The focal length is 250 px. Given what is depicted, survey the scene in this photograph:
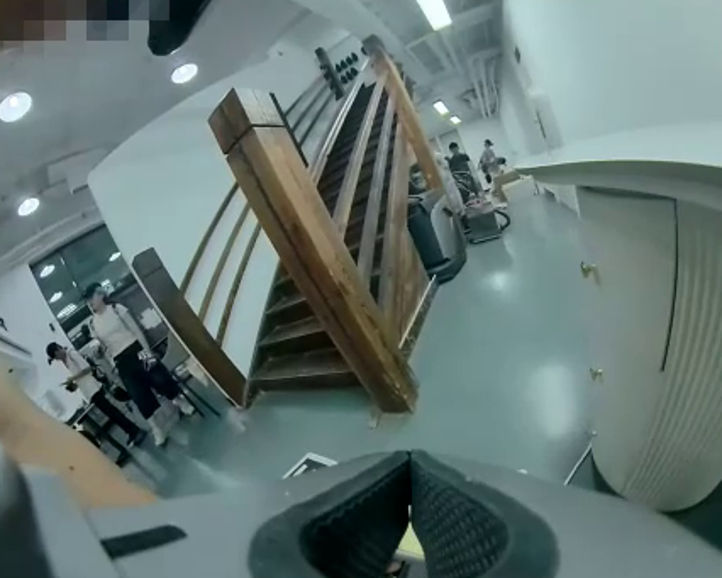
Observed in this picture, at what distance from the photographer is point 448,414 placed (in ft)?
2.810

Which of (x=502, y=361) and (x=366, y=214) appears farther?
(x=366, y=214)

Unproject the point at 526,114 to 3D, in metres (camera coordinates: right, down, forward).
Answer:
(2.020, -2.407, 2.694)

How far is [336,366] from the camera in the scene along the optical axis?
4.324 ft

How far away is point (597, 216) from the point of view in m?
0.240

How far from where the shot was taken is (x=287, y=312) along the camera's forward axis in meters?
1.918

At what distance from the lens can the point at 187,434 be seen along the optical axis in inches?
72.57

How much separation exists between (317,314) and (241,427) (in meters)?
1.204

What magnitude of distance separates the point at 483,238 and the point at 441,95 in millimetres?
3440

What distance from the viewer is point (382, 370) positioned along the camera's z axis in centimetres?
90.2

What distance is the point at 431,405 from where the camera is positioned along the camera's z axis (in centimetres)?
93.7

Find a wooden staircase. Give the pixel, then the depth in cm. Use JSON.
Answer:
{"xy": [329, 256], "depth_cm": 81.6}

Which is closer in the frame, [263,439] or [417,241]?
[263,439]

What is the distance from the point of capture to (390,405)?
98.3 centimetres

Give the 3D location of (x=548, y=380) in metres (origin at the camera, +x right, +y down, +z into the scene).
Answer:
(0.670, 0.320, 0.734)

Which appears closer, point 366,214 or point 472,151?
point 366,214

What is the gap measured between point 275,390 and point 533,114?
3861mm

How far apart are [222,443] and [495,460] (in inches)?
65.16
